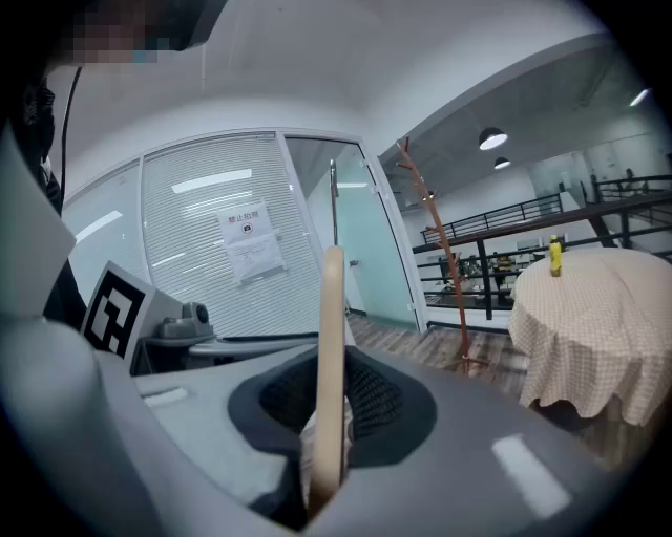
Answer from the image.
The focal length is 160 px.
The surface at (313,134) and the surface at (255,294) sit about 1.5 meters from each other.
The surface at (413,298) and the surface at (225,315) sit about 1.8 meters from each other.
The surface at (276,317) and the surface at (374,168) sit about 1.8 meters from each other.
From the look of it, the surface at (413,298) is 1.8 meters from the camera.
Relative to the camera, the surface at (225,315) sits at a depth of 0.8 meters.
The camera sees the surface at (313,134) at a depth of 1.3 meters.
From the look of it, the surface at (276,317) is 1.0 meters from the camera.
In this photo, of the surface at (255,294) and the surface at (372,338), the more distant one is the surface at (372,338).
